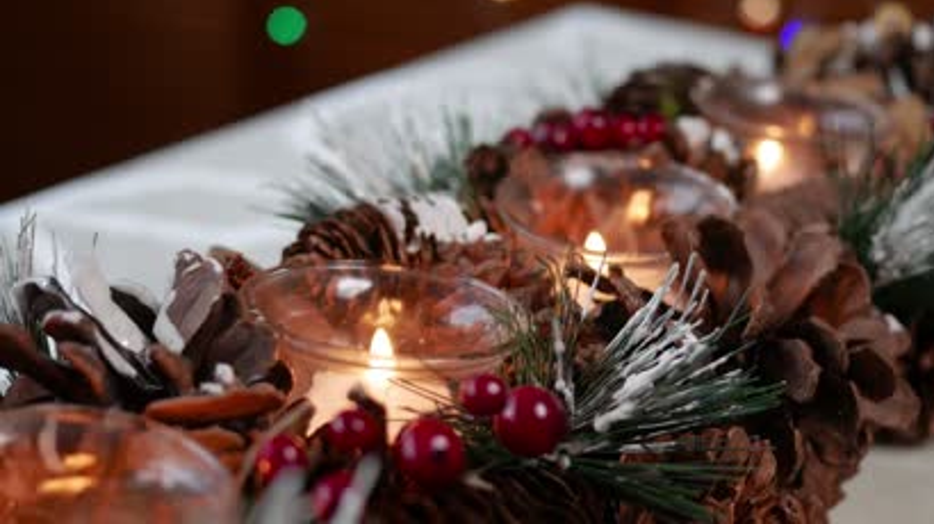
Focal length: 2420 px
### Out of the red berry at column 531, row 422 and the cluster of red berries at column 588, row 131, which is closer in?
The red berry

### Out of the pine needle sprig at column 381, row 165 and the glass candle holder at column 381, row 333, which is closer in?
The glass candle holder

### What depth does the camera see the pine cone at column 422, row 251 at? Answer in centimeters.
60.3 centimeters

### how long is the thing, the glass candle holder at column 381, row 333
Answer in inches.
2.3 inches

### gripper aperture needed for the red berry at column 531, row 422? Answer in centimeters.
1.5 centimeters

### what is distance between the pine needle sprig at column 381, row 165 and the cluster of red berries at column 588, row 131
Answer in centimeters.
7.9 centimeters

